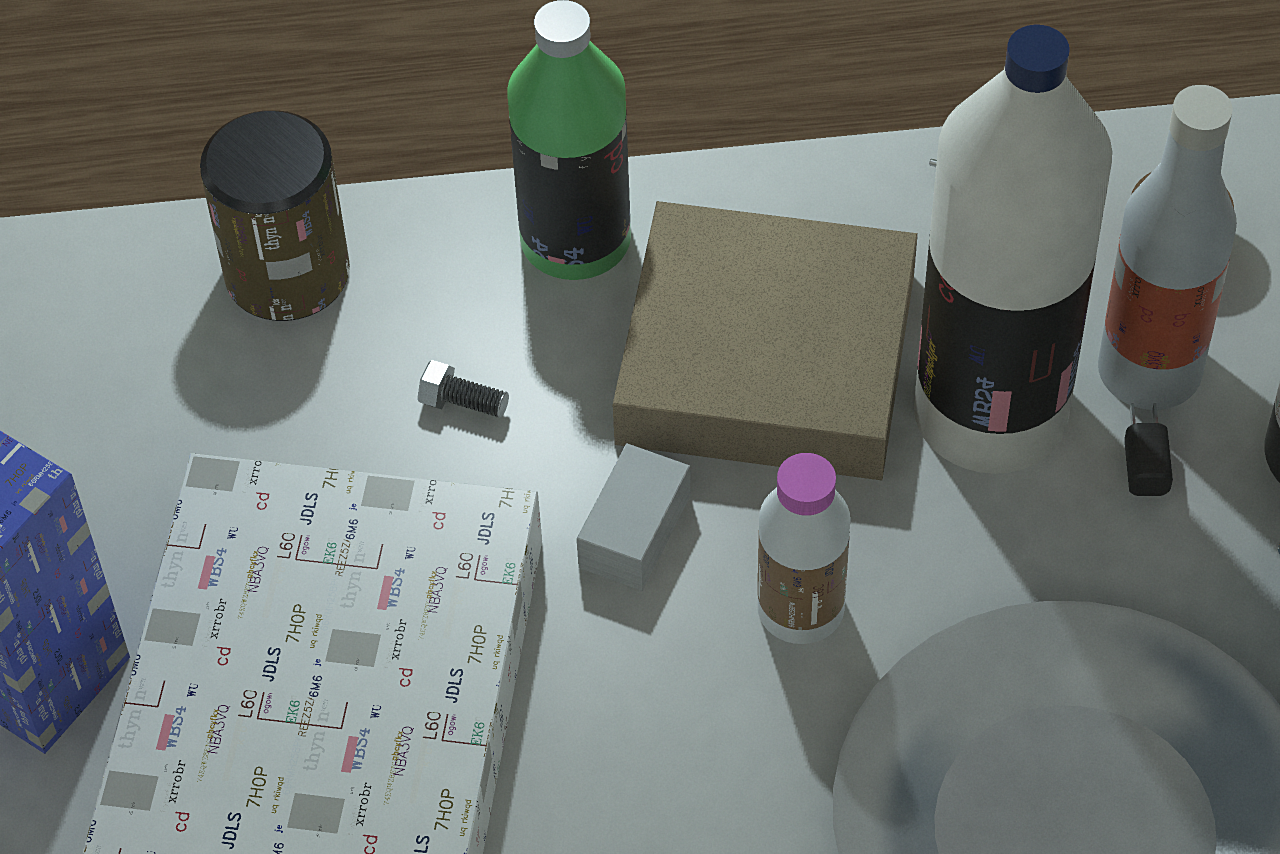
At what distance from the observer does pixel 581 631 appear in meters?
1.678

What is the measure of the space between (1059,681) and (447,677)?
327 mm

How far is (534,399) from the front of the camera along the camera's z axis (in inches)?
69.47

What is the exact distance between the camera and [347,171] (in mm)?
2993

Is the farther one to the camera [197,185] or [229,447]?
[197,185]

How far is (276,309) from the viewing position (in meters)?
1.785

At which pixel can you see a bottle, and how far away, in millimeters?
(1171, 261), 1637 millimeters

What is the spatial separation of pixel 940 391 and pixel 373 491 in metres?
0.315

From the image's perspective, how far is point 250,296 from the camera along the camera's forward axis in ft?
5.843

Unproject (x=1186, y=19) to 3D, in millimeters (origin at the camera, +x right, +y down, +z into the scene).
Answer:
(546, -407, 3079)

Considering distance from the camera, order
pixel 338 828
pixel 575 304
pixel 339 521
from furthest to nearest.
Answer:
pixel 575 304
pixel 339 521
pixel 338 828

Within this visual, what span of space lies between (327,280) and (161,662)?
0.908ft

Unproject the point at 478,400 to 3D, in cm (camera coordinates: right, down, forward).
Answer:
(-9.1, -1.5, 174.4)

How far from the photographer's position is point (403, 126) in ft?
9.918

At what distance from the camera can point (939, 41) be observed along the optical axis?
307.0cm

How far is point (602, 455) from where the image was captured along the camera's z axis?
174.2 cm

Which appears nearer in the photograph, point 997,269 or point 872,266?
point 997,269

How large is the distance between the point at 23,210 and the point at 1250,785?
1692mm
